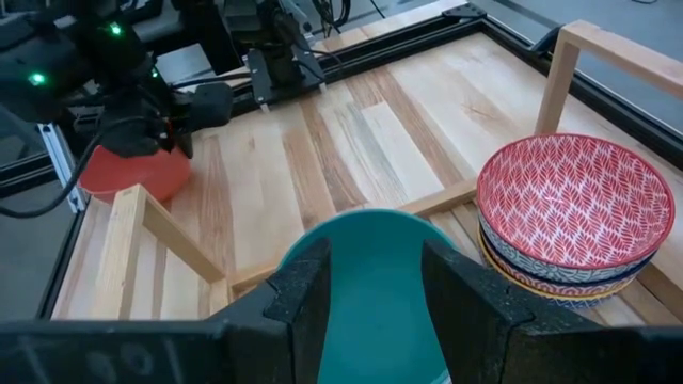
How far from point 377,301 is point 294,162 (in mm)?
284

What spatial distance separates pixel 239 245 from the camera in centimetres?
43.2

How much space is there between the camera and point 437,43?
644 millimetres

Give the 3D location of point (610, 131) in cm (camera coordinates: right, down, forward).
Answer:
(33.0, -7.9, 42.7)

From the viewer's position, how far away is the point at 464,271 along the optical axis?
0.078 m

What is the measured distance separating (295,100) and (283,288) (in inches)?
23.14

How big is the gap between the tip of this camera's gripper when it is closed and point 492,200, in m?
0.220

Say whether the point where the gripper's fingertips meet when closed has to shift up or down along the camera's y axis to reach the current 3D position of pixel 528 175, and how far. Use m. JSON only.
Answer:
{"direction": "up", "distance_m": 0.036}

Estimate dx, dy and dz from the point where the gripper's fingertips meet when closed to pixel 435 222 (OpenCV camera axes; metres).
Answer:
(0.090, 0.012, 0.281)

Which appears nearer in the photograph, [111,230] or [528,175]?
[111,230]

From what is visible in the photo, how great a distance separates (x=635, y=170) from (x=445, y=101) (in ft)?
1.033

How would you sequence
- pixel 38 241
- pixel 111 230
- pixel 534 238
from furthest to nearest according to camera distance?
pixel 38 241, pixel 534 238, pixel 111 230

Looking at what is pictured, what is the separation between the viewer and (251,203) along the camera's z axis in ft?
1.567

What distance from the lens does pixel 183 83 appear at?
0.719m

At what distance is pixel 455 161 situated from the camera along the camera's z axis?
44.9cm

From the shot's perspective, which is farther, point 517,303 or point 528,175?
point 528,175

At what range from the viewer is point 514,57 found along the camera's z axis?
0.573 metres

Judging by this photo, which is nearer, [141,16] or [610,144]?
[610,144]

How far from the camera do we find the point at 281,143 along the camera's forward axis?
0.549 meters

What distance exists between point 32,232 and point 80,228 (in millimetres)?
94

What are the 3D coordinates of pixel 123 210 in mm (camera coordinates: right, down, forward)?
(-164, 12, 252)

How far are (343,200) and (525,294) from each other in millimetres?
379

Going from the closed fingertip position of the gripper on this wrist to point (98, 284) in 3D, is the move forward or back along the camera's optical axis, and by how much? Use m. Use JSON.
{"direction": "forward", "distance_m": 0.101}

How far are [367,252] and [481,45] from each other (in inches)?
19.98

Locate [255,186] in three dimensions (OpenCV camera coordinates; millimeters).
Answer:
(-131, -13, 499)

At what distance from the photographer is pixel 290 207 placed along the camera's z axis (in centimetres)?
45.6

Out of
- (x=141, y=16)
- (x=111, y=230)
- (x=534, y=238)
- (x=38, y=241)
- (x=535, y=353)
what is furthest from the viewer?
(x=141, y=16)
